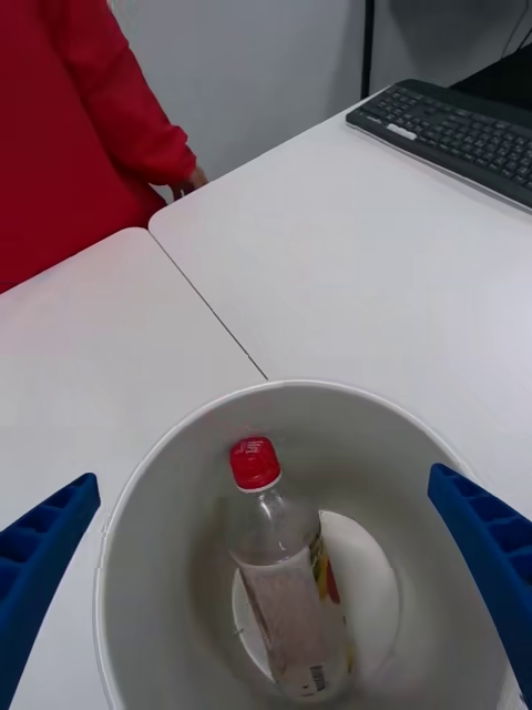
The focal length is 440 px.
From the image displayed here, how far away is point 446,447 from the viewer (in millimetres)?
236

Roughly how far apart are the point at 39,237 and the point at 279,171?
1.344 ft

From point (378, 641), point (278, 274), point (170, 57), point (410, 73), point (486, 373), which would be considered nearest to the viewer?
point (378, 641)

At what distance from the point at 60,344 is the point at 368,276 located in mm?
435

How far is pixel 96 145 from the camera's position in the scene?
2.297 ft

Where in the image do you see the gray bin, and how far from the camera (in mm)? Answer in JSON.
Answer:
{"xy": [165, 521], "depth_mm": 278}

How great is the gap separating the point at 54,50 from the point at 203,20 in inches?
35.09

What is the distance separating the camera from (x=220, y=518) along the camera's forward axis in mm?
339

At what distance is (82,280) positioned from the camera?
0.668 m

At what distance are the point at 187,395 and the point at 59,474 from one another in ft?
0.566

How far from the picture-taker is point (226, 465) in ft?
1.031

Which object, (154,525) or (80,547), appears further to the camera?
(80,547)

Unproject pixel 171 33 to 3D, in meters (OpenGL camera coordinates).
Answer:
(-0.267, 0.961, -1.274)

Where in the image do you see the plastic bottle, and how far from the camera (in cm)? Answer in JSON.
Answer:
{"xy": [283, 566], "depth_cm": 25.8}

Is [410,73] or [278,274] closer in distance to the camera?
[278,274]

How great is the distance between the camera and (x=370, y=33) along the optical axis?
5.130ft

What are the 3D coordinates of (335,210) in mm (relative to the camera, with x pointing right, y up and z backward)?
(113, 227, -667)

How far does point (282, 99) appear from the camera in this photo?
1.594 meters

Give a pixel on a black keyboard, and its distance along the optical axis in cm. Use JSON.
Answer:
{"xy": [442, 132], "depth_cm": 70.7}

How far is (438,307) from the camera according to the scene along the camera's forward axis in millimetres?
547
